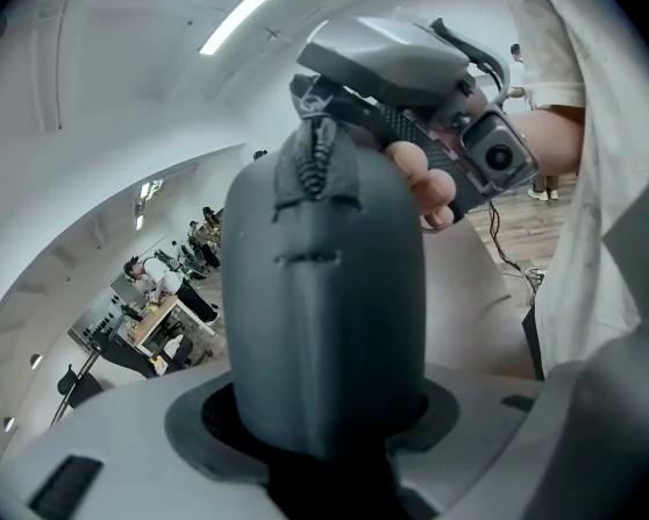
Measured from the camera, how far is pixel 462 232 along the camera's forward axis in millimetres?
466

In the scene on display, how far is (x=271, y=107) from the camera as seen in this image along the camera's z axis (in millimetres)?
2406

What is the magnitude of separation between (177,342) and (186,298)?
0.93 metres

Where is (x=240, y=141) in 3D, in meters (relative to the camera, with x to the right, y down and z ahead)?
(-1.527, -2.224, 2.699)

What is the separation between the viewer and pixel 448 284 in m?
0.36

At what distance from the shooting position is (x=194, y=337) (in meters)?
2.19

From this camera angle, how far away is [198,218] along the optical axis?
467.2cm

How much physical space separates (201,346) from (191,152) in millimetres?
2775

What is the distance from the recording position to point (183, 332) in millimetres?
2534

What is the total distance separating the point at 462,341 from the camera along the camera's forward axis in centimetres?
25.0

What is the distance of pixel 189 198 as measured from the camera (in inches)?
167.07

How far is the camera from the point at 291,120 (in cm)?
251.3

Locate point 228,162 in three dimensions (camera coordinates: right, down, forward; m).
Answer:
(-2.124, -2.229, 3.345)

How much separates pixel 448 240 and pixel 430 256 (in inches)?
3.59

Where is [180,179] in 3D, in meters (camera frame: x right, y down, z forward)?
(-4.037, -2.341, 3.849)
